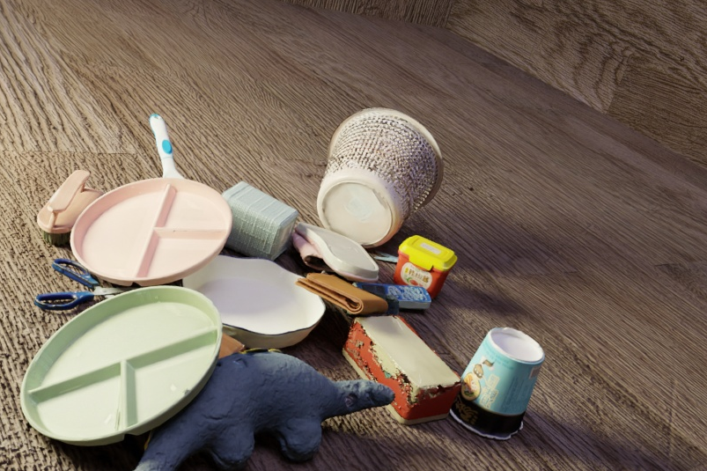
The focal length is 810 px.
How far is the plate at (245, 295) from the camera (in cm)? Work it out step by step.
Edges: (215, 257), (298, 343)
Physical span across the line of sight ≈ 16.9 cm
Span in pixels = √((298 − 215)² + (343 − 257)²) = 120 px
Depth = focal length × physical span / span in pixels = 810 × 16.9 / 120 = 114.1 cm
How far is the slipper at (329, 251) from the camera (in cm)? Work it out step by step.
Edges: (292, 239), (379, 268)
Physical span across the line of sight ≈ 14.8 cm
Span in pixels = √((379 − 292)² + (268 − 239)²) = 92 px
Depth = focal length × physical span / span in pixels = 810 × 14.8 / 92 = 130.3 cm
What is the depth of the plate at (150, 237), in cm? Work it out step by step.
Edges: (71, 230), (231, 230)
Physical span across the line of sight ≈ 23.0 cm
Span in pixels = 231 − 71 = 160 px
Depth = focal length × physical span / span in pixels = 810 × 23.0 / 160 = 116.4 cm
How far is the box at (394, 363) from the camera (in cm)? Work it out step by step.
Edges: (353, 321), (446, 416)
Physical span across the line of sight ≈ 17.9 cm
Span in pixels = √((446 − 353)² + (416 − 321)²) = 133 px
Depth = focal length × physical span / span in pixels = 810 × 17.9 / 133 = 109.0 cm
